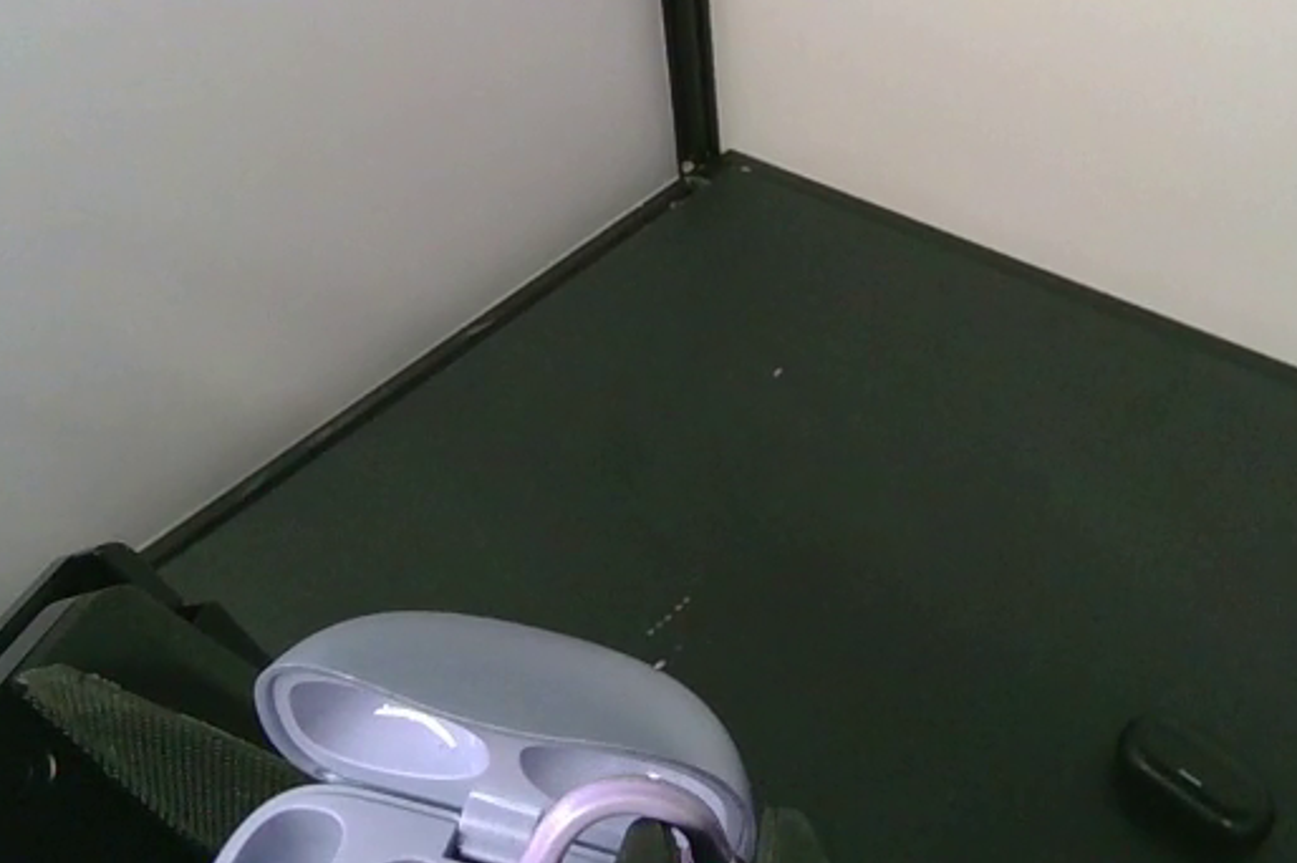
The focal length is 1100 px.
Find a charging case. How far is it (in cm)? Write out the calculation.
Position in the image: (450, 717)
Endpoints: (273, 744), (733, 744)
Size in pixels = 733 - 273 = 460 px
Real size ≈ 5.6 cm
Distance = focal length · real size / size in pixels = 1100 · 5.6 / 460 = 13.4 cm
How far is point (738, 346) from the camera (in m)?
0.754
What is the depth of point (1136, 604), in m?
0.566
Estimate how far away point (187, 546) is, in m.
0.650
